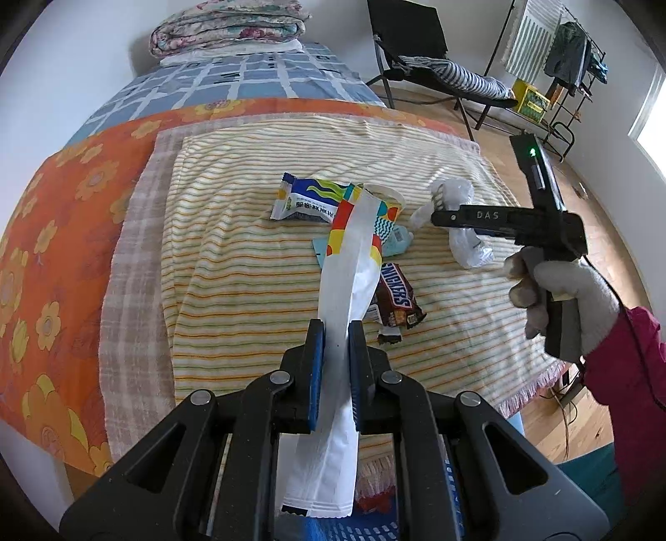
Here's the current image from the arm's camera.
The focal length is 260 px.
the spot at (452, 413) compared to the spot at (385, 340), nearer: the spot at (452, 413)
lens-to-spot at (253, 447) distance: 48 mm
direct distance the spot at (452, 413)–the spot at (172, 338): 204 mm
